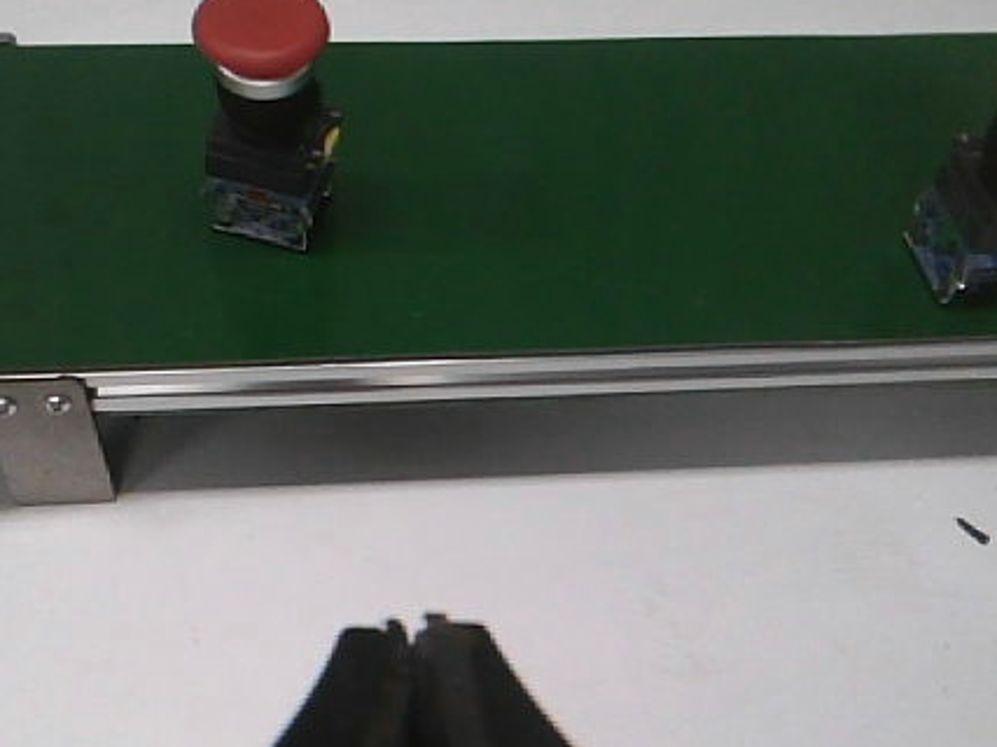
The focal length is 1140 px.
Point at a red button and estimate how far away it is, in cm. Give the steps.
Location: (260, 29)
Edges: (192, 30), (328, 30)
Apparent size = 328 - 192 = 136 px
Actual size ≈ 3.7 cm
Depth = focal length · actual size / apparent size = 1140 · 3.7 / 136 = 31.0 cm
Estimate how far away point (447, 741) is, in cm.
9.4
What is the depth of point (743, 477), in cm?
41.3
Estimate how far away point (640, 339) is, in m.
0.356
